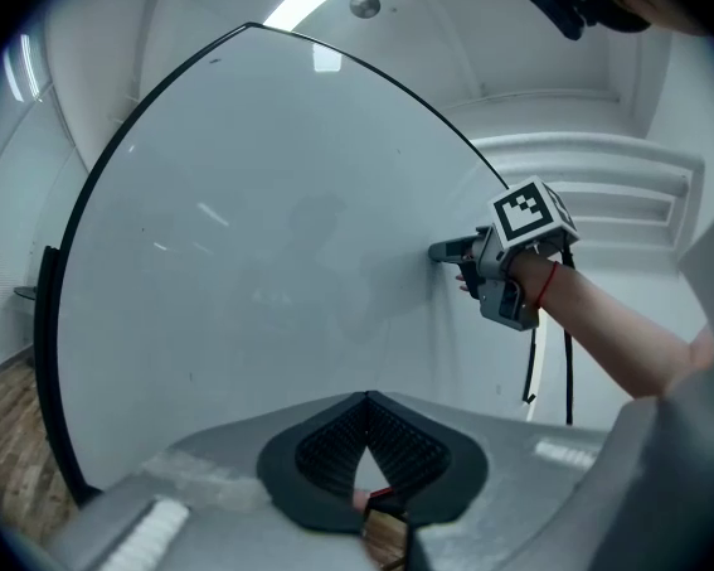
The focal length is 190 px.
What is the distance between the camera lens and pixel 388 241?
27.3cm

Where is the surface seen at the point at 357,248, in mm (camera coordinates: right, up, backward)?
(0, 48, -247)

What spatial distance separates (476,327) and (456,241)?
22.8 centimetres

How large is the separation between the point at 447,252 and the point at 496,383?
0.430m

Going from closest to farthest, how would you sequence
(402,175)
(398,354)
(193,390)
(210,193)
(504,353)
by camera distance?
(193,390), (210,193), (398,354), (402,175), (504,353)

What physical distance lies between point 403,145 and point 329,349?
15.02 inches

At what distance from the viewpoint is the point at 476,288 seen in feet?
0.887

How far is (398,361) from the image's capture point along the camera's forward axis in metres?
0.262

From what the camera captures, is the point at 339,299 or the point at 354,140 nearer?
the point at 339,299

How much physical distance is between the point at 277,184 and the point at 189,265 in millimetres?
133

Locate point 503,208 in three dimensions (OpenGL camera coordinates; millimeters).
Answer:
(163, 88, -174)

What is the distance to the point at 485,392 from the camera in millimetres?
380

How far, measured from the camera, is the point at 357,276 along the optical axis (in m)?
0.244

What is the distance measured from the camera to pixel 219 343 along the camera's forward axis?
16.3cm

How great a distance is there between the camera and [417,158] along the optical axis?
1.085ft

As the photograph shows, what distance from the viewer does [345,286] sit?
235 mm

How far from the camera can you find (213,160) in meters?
0.170

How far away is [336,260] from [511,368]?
0.631 meters

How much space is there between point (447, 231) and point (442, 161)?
181 millimetres

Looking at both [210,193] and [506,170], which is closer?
[210,193]

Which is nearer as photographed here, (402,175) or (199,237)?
(199,237)

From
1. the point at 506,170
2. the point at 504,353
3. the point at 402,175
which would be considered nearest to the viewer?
the point at 402,175

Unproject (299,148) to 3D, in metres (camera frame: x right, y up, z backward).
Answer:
(-0.078, 0.186, -0.220)
